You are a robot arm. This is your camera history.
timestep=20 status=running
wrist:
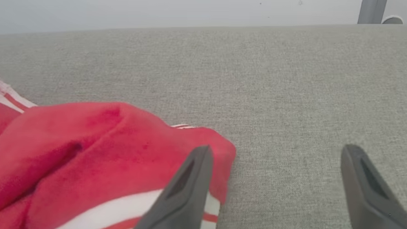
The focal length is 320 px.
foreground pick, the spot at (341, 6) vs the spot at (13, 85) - the spot at (13, 85)
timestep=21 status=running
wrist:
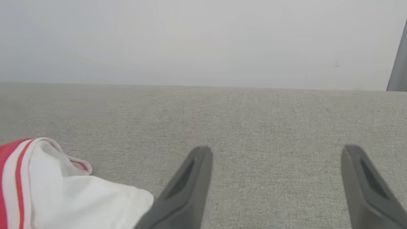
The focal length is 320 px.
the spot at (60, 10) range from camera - 566 mm
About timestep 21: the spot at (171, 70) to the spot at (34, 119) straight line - 262 mm
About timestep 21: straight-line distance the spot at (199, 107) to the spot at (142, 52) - 253 mm
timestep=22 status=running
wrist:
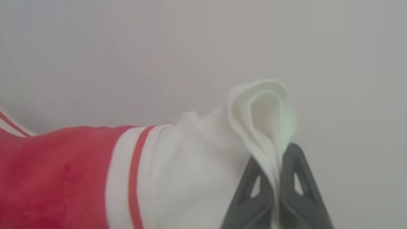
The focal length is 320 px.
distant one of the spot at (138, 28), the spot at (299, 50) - the spot at (138, 28)
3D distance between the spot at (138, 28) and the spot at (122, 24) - 23 mm
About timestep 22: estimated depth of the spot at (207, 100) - 371 mm
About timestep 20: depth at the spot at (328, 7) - 503 mm
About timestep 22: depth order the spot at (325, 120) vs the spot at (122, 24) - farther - the spot at (122, 24)
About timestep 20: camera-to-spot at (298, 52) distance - 307 mm
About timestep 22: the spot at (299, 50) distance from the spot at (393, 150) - 145 mm
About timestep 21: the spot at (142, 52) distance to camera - 590 mm
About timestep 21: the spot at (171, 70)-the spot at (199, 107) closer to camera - the spot at (199, 107)
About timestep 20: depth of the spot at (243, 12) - 521 mm
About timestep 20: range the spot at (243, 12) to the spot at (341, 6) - 165 mm
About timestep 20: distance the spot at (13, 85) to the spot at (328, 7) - 444 mm
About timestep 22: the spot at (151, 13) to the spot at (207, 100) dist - 114 mm
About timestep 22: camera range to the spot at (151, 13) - 366 mm
